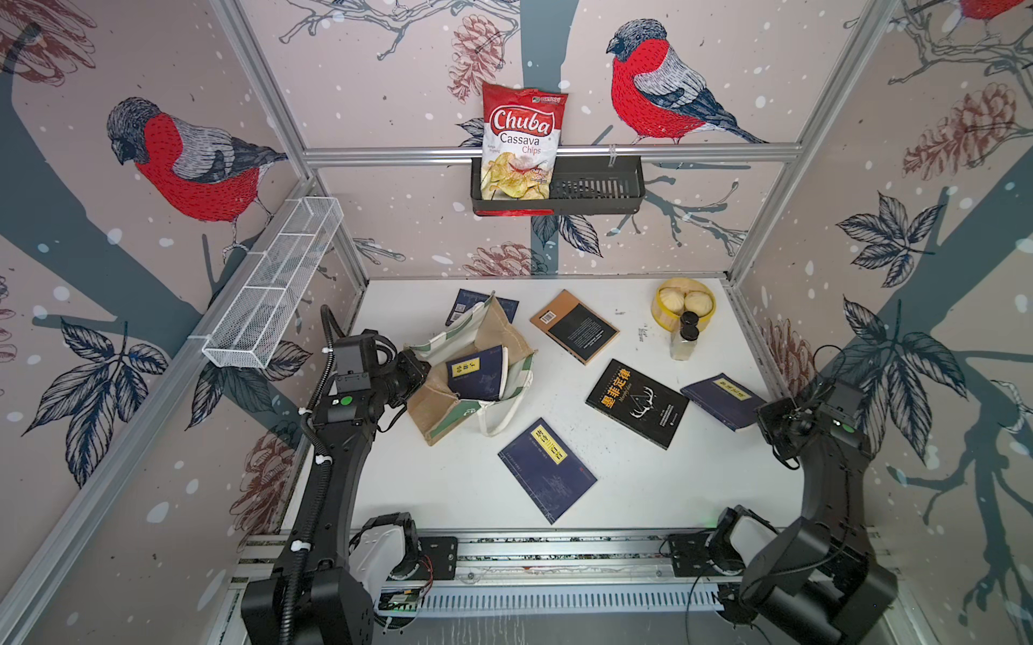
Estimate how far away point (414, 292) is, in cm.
120.8
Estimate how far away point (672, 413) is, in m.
0.923
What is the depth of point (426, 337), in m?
0.784
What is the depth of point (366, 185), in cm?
103.7
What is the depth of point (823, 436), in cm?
54.5
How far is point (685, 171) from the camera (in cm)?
101.1
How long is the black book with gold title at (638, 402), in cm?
21.1
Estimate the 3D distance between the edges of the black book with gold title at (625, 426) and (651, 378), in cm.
14.4
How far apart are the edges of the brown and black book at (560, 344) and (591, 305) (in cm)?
15.7
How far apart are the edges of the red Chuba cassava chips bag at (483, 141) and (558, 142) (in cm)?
16.9
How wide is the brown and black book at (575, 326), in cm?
21.9
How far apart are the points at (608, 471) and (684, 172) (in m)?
0.764
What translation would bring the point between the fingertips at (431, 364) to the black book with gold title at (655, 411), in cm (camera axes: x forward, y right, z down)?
11.8, 50.1, 12.8
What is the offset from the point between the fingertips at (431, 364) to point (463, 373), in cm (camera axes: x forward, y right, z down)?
15.7, 4.0, 4.4
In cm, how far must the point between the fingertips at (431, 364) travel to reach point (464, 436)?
21.8
